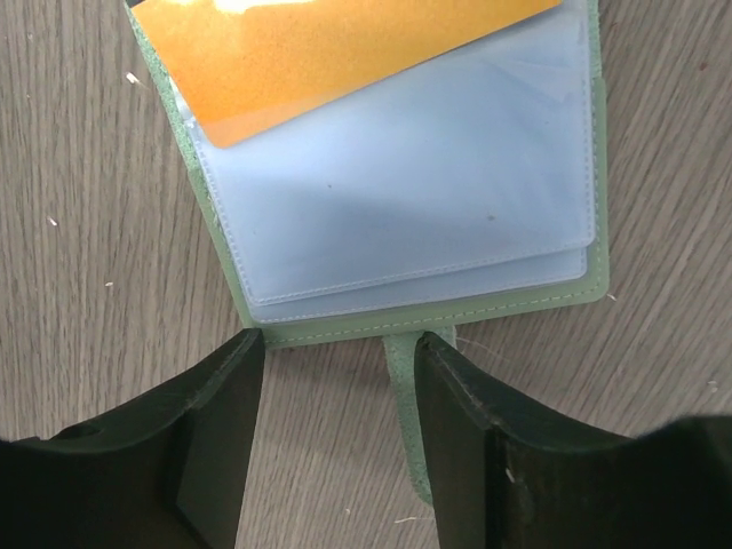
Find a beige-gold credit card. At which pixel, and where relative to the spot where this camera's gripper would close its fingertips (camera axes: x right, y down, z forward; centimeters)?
(324, 46), offset (0.0, -6.9, -4.2)

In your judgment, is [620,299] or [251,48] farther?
[620,299]

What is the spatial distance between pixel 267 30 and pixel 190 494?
92 millimetres

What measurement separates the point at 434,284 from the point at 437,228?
16mm

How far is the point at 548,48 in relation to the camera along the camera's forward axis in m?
0.108

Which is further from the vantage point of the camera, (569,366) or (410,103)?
(569,366)

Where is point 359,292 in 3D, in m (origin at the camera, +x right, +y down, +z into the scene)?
(-0.002, 0.005, 0.135)

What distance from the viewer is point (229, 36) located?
10.5 cm

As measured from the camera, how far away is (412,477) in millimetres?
176

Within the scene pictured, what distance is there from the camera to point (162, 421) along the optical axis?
0.255 ft

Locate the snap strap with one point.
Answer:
(413, 400)

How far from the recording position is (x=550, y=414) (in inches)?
3.30

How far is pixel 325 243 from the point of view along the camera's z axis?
12.9 cm

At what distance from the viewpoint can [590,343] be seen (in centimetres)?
15.0

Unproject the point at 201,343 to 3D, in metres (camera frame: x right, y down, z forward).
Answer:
(-0.052, 0.022, 0.154)

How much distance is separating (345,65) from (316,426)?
114 mm

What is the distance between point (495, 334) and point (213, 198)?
90mm

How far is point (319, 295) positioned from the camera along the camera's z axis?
13.6 centimetres
